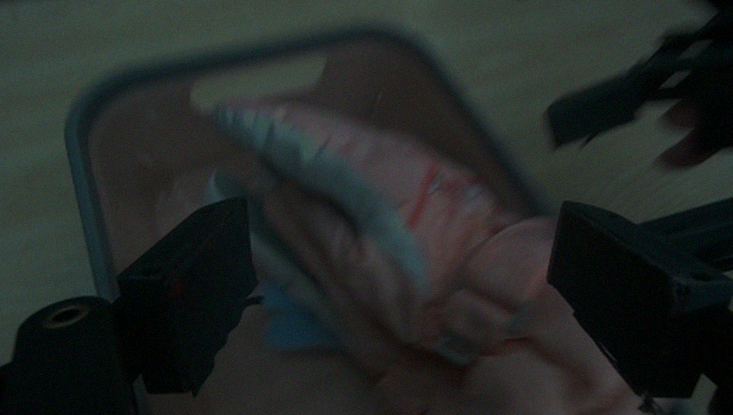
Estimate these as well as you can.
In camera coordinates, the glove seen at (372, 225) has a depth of fourteen centimetres.
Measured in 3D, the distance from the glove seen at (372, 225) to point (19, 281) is twenty-one centimetres.
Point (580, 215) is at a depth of nine centimetres.
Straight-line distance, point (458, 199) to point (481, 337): five centimetres.
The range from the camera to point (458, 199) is fifteen centimetres.
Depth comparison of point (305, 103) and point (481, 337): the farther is point (305, 103).
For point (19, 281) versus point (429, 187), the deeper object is point (19, 281).
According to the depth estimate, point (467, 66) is thirty-seven centimetres from the camera.
